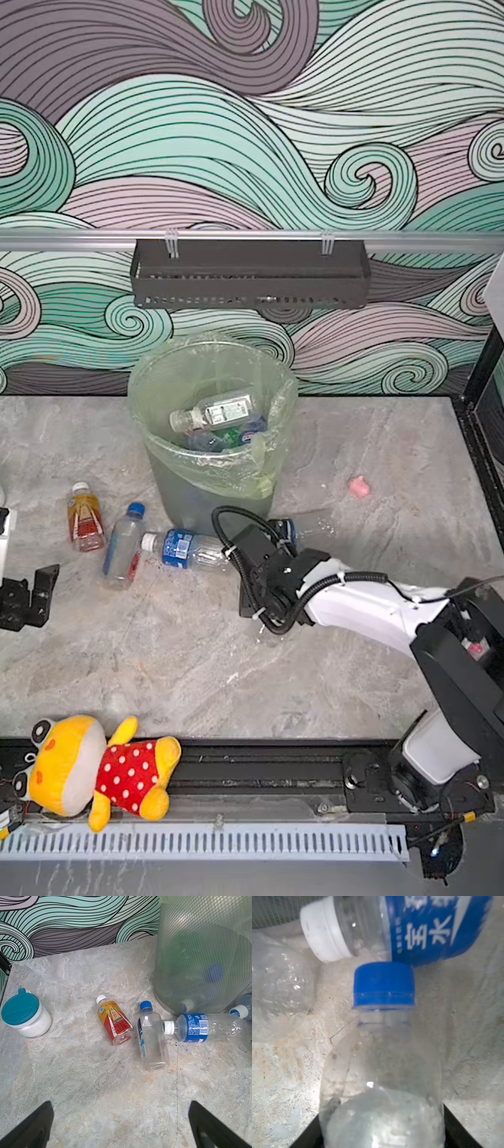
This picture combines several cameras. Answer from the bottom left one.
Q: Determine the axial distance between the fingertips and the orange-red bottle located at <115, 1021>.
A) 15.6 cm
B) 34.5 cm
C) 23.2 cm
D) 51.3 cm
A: C) 23.2 cm
